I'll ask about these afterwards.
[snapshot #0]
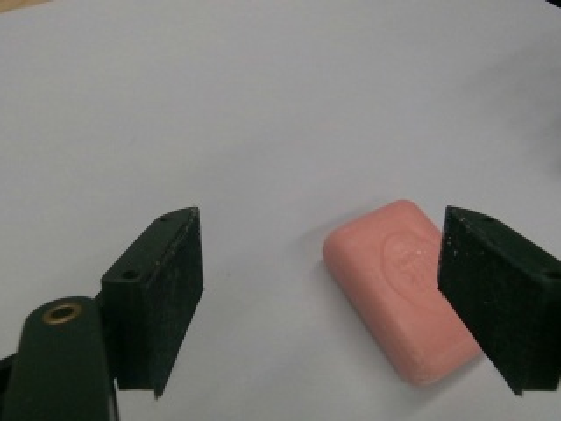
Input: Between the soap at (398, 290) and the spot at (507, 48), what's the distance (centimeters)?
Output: 27.5 cm
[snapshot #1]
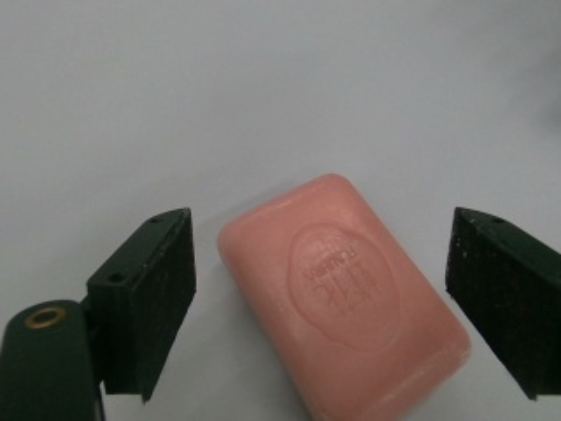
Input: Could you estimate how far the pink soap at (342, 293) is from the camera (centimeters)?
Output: 11.5 cm
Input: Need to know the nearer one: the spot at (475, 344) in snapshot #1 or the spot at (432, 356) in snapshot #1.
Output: The spot at (432, 356) in snapshot #1
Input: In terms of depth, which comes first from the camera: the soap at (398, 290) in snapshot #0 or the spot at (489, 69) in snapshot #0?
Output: The soap at (398, 290) in snapshot #0
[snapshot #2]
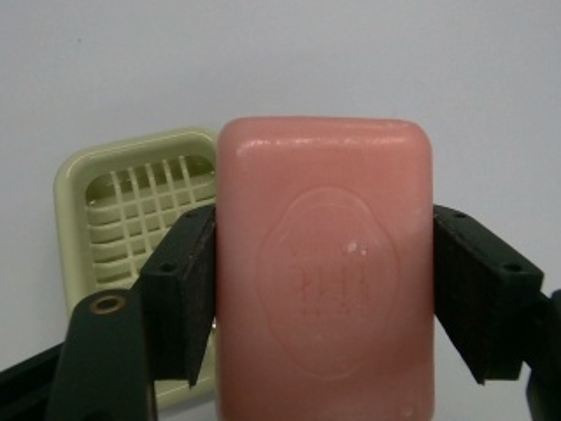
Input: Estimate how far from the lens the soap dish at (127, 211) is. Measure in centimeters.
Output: 18.7 cm
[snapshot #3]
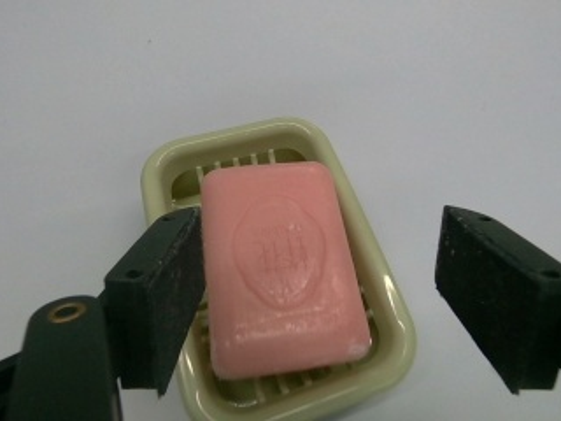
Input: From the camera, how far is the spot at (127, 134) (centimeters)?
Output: 20.6 cm
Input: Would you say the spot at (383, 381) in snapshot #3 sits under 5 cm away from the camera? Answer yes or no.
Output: No
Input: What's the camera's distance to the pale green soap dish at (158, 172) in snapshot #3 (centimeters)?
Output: 16.1 cm
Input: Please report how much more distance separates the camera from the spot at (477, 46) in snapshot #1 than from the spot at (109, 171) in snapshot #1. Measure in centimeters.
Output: 4.5 cm
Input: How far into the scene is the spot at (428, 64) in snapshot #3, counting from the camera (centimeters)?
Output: 24.3 cm
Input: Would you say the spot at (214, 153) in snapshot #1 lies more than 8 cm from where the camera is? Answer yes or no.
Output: Yes
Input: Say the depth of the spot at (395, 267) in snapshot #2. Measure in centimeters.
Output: 8.3 cm
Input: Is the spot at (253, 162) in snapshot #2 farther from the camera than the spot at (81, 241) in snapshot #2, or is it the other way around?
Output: The spot at (81, 241) in snapshot #2
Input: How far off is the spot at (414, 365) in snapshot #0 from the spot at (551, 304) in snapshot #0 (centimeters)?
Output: 9.6 cm
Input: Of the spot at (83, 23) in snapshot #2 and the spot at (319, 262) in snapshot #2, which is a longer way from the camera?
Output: The spot at (83, 23) in snapshot #2
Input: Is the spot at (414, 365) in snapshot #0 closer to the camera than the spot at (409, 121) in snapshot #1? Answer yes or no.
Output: Yes
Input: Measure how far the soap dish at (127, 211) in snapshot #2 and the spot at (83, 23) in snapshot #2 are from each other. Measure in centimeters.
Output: 15.1 cm
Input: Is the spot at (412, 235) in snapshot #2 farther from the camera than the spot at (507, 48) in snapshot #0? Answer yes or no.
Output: No
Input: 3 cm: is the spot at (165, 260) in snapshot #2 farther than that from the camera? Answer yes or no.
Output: Yes
